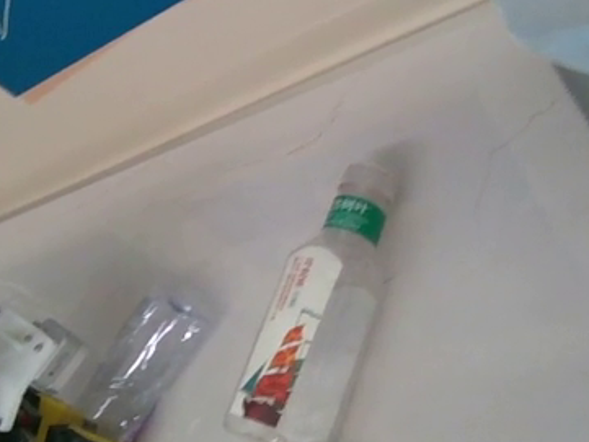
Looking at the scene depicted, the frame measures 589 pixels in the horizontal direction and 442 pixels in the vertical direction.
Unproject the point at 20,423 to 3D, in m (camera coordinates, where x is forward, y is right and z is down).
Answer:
(0.452, -0.192, 0.142)

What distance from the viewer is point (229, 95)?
661 mm

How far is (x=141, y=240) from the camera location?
646 millimetres

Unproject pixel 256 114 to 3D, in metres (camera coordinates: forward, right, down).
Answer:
(0.636, -0.037, -0.106)

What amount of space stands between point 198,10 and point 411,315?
33.1cm

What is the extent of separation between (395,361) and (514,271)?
0.316 ft

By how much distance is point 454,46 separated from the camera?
0.529 m

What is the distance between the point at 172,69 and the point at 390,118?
0.776ft

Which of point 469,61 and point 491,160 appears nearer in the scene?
point 491,160

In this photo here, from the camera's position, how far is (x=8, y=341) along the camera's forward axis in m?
0.464

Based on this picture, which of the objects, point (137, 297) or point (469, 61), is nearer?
point (469, 61)

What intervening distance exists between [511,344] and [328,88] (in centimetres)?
30.2

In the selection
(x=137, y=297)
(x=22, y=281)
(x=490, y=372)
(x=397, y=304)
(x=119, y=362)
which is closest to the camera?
(x=490, y=372)

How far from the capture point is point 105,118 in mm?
698

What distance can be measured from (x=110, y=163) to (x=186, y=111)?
0.444 feet

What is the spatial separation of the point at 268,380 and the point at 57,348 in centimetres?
16.1

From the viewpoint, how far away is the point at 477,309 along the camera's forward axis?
1.346 feet

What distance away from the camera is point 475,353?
0.397 metres

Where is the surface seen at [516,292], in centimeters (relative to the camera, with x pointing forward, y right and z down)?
(40.0, 13.8, 4.4)

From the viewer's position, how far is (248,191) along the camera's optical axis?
0.588m

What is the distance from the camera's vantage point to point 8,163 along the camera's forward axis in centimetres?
77.8

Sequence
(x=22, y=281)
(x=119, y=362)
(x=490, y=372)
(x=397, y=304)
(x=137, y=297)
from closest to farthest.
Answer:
(x=490, y=372) → (x=397, y=304) → (x=119, y=362) → (x=137, y=297) → (x=22, y=281)
